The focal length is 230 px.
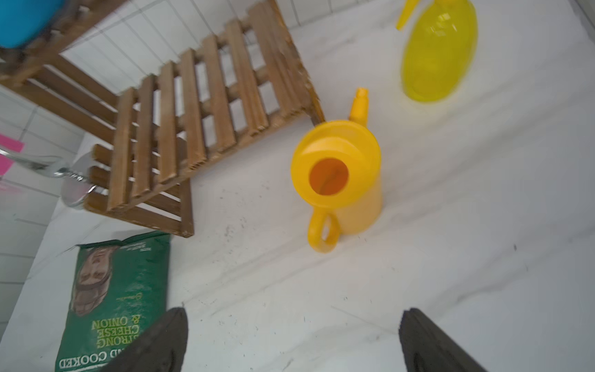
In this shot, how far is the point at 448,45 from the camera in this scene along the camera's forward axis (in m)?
0.282

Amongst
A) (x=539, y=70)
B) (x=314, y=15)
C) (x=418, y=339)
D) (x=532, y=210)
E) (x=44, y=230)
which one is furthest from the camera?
(x=44, y=230)

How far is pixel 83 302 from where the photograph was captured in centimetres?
36.0

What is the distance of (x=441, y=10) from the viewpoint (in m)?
0.265

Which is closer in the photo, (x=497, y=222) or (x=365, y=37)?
(x=497, y=222)

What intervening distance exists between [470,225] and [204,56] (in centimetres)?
41.6

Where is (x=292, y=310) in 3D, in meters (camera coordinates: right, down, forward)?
(-0.007, 0.160, 0.315)

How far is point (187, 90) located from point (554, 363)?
497mm

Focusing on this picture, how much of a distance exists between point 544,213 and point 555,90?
162 mm

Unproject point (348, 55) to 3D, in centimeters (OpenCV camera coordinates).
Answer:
(9.9, -23.3, 44.9)

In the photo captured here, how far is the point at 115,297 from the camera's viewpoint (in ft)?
1.169

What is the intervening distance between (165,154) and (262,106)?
137mm

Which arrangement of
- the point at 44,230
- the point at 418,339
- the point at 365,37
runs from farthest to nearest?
the point at 44,230 > the point at 365,37 > the point at 418,339

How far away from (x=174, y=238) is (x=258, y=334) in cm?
23.1

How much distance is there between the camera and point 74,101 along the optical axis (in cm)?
31.2

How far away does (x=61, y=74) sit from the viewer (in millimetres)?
322

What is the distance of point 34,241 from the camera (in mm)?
601

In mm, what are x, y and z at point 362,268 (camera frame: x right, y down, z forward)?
(86, 102, 305)

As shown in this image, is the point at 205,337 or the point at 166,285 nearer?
the point at 205,337

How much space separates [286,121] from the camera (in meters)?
0.252

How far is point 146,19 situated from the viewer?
0.558 metres

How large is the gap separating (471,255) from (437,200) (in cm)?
7.0

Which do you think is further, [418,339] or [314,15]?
[314,15]
